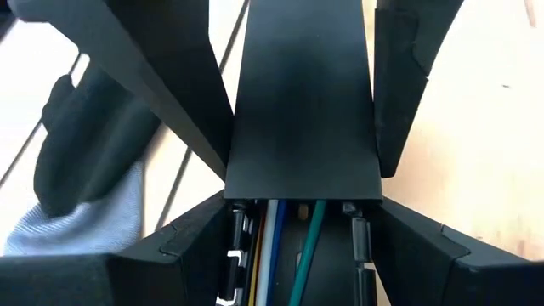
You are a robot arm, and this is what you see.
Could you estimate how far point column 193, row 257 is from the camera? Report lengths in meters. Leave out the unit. 0.064
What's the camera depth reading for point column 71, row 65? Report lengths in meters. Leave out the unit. 0.252
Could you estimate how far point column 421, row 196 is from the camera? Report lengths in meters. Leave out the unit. 0.124
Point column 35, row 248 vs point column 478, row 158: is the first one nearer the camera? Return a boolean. false
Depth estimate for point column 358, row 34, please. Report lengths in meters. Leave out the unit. 0.100
